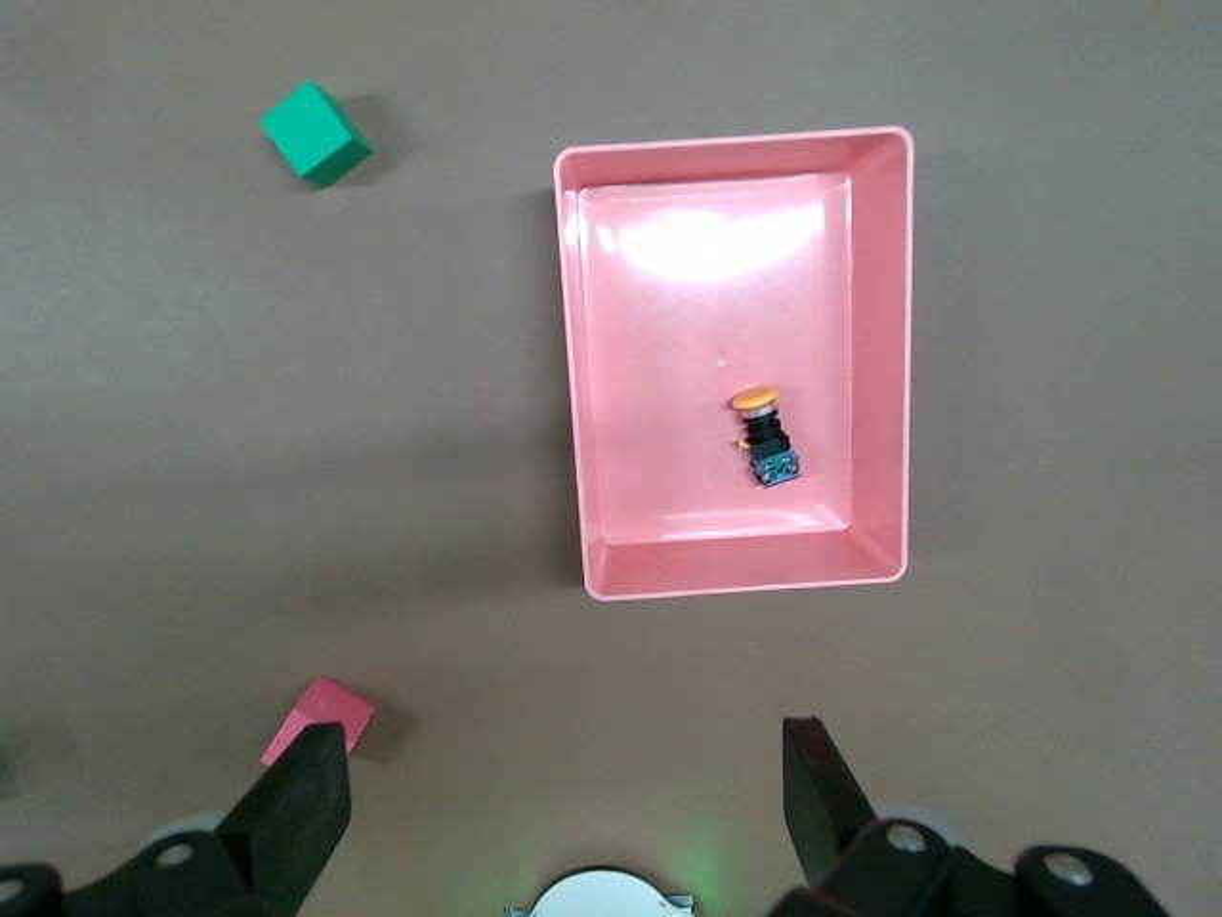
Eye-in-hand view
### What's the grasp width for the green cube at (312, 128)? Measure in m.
0.054 meters.

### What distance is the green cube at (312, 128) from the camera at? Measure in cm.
53.1 centimeters.

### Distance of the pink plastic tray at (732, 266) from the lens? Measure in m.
0.600 meters.

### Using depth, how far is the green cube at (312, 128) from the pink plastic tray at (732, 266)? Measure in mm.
332 millimeters.

